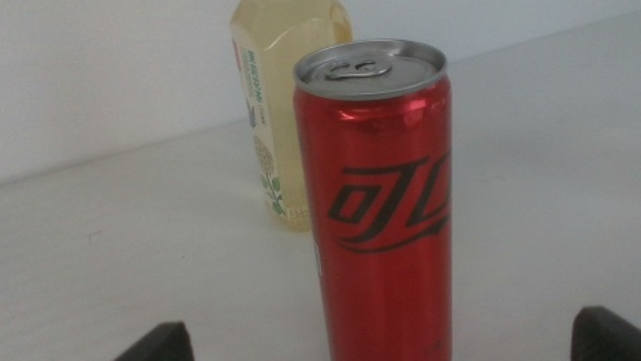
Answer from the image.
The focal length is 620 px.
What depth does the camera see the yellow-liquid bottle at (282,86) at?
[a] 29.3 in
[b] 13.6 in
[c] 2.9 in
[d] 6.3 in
[b]
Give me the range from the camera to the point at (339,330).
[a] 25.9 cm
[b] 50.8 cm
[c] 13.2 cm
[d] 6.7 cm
[a]
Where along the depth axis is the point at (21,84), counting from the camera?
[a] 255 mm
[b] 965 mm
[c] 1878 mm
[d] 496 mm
[d]
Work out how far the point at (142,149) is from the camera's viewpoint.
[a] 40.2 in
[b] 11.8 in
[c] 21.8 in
[c]
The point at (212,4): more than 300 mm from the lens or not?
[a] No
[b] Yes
[b]
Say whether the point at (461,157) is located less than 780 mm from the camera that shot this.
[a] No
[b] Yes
[b]
